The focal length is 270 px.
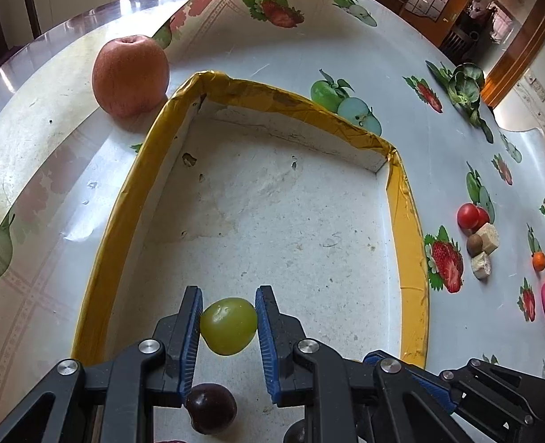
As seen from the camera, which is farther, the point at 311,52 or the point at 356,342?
the point at 311,52

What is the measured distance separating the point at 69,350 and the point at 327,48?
0.406 meters

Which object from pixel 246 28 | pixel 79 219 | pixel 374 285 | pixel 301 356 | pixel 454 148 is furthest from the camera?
pixel 454 148

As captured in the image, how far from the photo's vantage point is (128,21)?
1.088 feet

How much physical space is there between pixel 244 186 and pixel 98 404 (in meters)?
0.166

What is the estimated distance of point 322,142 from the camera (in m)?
0.233

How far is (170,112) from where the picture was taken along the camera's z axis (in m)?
0.149

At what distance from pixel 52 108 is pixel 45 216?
0.570 feet

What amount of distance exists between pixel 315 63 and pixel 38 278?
0.345 meters

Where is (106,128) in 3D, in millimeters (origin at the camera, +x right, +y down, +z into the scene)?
(-137, -80, 190)

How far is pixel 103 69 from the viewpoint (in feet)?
0.510

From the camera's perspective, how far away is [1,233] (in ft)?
0.322

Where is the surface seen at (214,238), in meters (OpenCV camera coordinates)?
(-0.037, 0.011, 0.172)

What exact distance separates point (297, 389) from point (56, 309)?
148 mm

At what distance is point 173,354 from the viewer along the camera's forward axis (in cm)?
7.3

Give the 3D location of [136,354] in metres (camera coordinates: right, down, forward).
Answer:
(-0.040, 0.041, 0.068)

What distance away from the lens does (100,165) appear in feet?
0.576

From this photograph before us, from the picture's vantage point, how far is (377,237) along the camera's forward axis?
0.218 metres

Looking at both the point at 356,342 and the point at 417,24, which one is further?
the point at 417,24

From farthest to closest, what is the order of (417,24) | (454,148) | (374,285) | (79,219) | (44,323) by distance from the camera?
(417,24), (454,148), (374,285), (79,219), (44,323)

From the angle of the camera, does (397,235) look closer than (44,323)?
No

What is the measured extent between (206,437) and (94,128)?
0.240 m

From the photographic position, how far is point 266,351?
85 mm
